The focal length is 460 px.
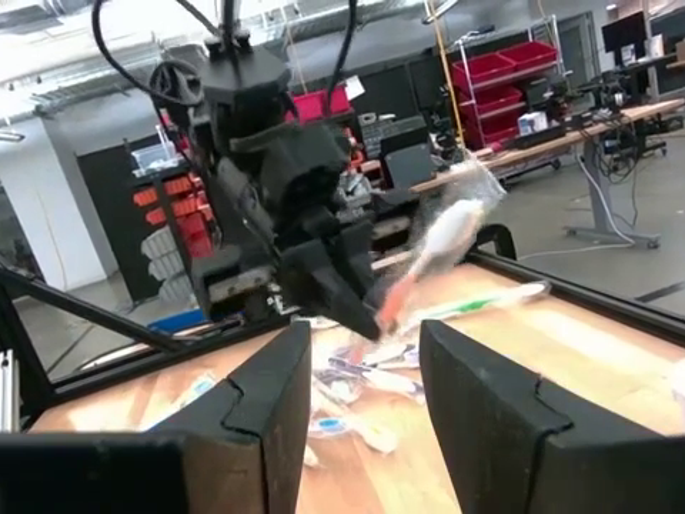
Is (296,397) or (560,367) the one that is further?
(560,367)

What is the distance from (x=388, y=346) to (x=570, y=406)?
0.505 meters

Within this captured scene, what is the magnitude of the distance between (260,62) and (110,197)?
13.126 ft

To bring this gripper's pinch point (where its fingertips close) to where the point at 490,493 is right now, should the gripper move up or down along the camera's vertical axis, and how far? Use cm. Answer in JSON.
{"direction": "down", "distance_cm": 1.8}

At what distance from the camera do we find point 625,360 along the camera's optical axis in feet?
1.372

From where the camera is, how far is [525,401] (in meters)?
0.067

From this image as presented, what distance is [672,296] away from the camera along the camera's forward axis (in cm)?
211.0

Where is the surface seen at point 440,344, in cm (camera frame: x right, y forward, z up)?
(1.9, 9.1, -1.7)

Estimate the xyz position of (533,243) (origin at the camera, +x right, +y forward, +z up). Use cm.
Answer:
(131.9, 327.8, 9.4)

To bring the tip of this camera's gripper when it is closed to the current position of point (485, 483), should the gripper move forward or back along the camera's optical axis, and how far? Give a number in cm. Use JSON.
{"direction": "back", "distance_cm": 3.6}

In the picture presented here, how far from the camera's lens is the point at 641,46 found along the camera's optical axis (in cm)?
458.9

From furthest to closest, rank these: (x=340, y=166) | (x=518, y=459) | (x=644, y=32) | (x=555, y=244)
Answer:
1. (x=644, y=32)
2. (x=555, y=244)
3. (x=340, y=166)
4. (x=518, y=459)

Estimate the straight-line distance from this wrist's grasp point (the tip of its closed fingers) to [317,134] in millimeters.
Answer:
226

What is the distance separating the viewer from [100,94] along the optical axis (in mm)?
4795

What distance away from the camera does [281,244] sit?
1.058 ft

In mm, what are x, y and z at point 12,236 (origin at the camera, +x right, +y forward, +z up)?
(-3586, 4805, 225)

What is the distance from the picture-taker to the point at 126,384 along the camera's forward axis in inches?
26.45

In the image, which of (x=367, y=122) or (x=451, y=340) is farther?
(x=367, y=122)

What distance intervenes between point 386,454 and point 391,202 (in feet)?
0.681

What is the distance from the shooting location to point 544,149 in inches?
96.70

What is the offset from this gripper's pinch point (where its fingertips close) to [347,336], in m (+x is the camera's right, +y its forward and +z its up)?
(0.001, 0.510, -0.087)

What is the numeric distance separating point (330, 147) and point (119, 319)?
518 millimetres

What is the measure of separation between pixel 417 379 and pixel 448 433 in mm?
408

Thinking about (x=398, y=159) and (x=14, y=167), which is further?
(x=14, y=167)

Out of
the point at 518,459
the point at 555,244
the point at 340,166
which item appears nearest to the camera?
the point at 518,459

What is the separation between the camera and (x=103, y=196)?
3.829m

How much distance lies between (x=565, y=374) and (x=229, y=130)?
35.5 centimetres
